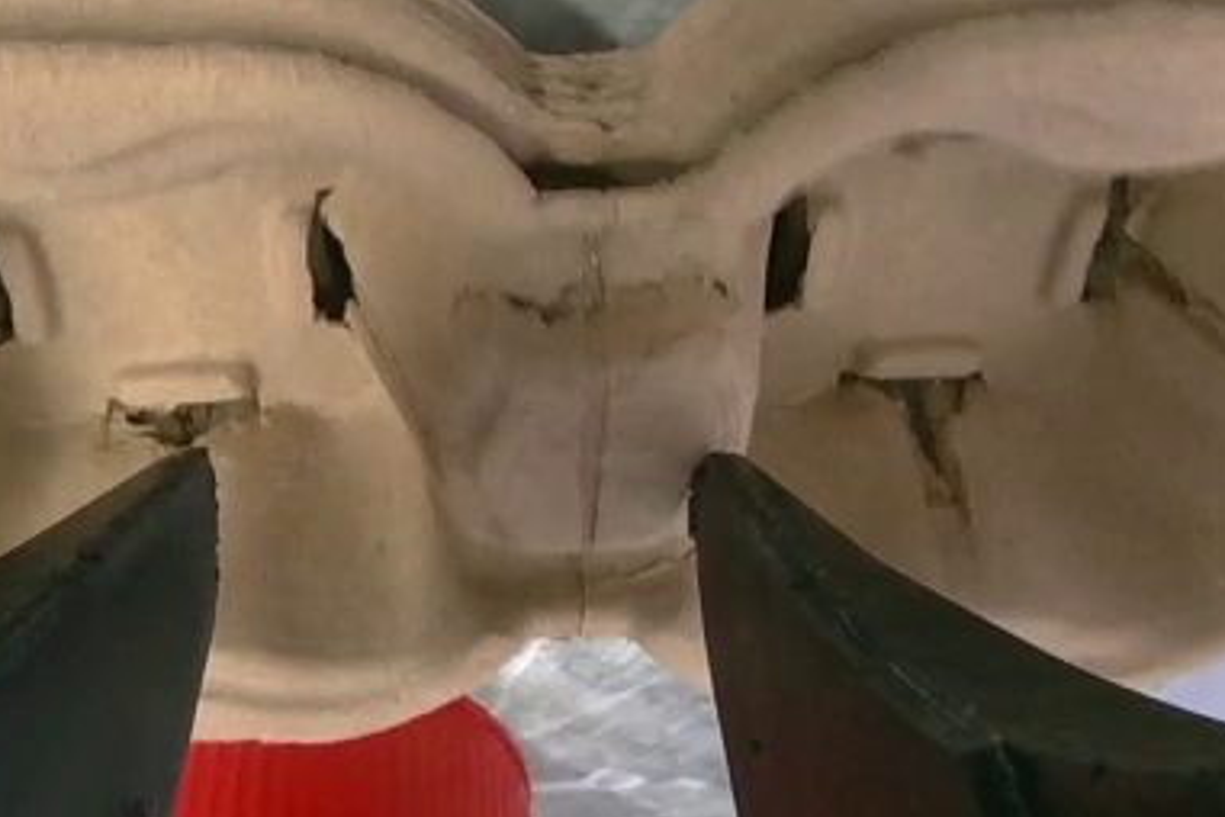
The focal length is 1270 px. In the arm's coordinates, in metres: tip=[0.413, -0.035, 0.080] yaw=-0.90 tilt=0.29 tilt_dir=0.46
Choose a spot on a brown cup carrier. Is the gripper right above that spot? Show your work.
Brown cup carrier: at (1069, 246)
Going straight down, the gripper lands at: (451, 478)
Error right in the image: about 0.090 m
Error up in the image: about 0.007 m
Image right, in the arm's axes = (cos(yaw), sin(yaw)) = (cos(-0.90), sin(-0.90)) = (0.622, -0.783)
Image up, in the arm's axes = (-sin(yaw), cos(yaw)) = (0.783, 0.622)
Move = error right * image right + error up * image up = 0.090 * (0.622, -0.783) + 0.007 * (0.783, 0.622) = (0.061, -0.066) m
Goal = tip + move = (0.413, -0.035) + (0.061, -0.066) = (0.474, -0.101) m
Length of the move = sqrt(0.061^2 + (-0.066)^2) = 0.090 m
Lined up (within 0.02 m)? 0.090 >= 0.02, so no
